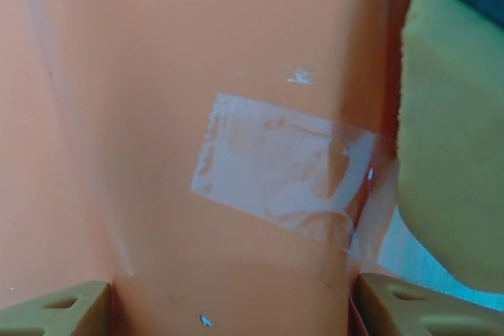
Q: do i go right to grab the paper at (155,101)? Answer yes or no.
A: No
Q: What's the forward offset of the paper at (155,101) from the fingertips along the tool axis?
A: About 1.1 cm
